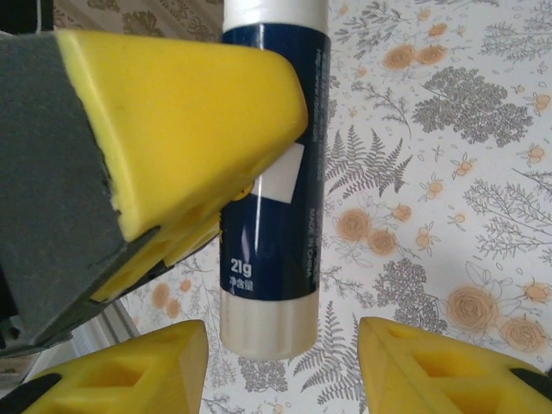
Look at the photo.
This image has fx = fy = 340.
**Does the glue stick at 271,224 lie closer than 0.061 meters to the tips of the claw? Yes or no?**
Yes

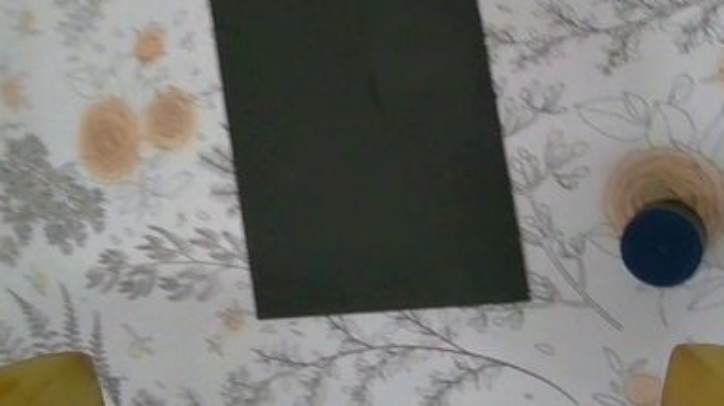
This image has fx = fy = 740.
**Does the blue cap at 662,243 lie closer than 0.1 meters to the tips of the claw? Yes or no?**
No

